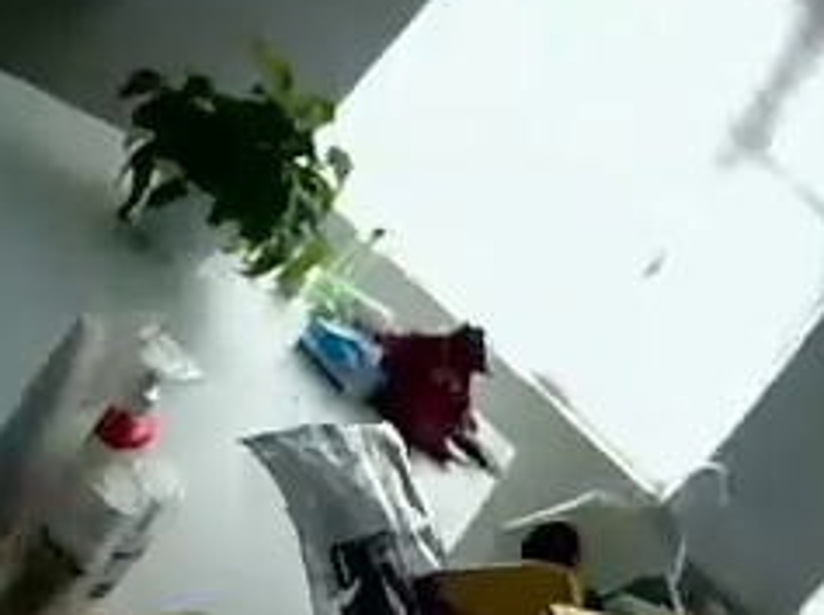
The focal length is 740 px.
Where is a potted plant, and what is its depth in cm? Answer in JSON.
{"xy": [241, 154], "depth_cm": 102.1}
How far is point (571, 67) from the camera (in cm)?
249.6
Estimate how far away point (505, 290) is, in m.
2.492
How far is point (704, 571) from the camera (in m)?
2.149
